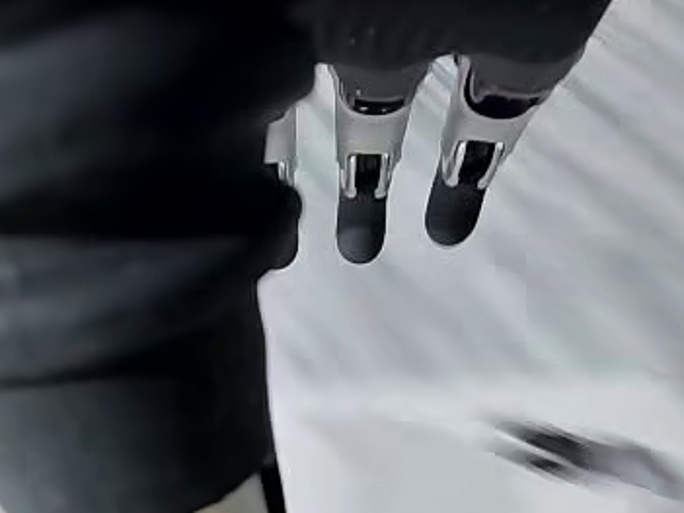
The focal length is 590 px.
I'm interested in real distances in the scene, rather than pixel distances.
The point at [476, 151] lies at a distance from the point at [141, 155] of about 11.5 centimeters.
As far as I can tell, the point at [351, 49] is 7.3 centimeters from the camera.
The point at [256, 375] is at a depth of 6.7 centimeters.
